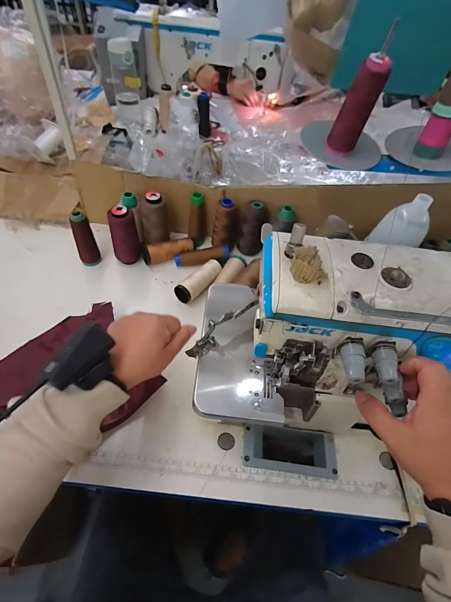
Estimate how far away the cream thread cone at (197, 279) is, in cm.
59.1
